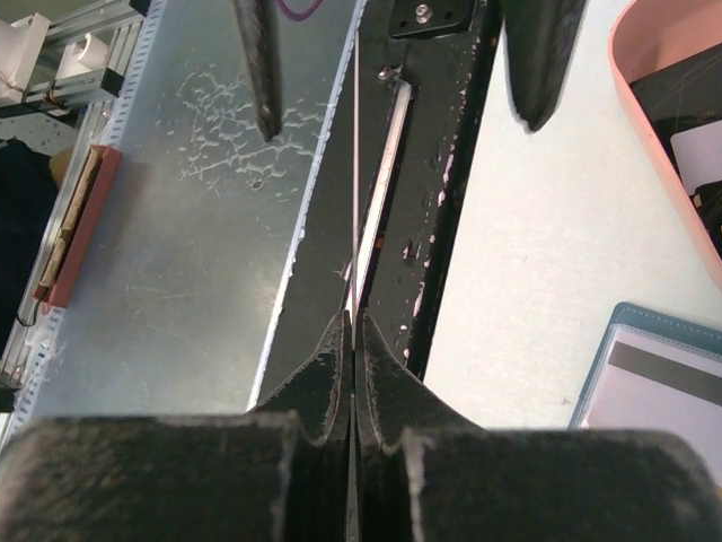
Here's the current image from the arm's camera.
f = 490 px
measured depth of the surface at (709, 119) ... 26 centimetres
closer to viewer the surface at (643, 492) vs the surface at (19, 425) ... The surface at (643, 492)
the surface at (332, 322) z-depth ... 14 centimetres
the surface at (81, 324) camera range ... 55 centimetres
d(the surface at (709, 119), the surface at (332, 322)) ... 25 centimetres
the surface at (94, 277) camera range ... 56 centimetres
depth to the surface at (428, 420) ... 7 centimetres
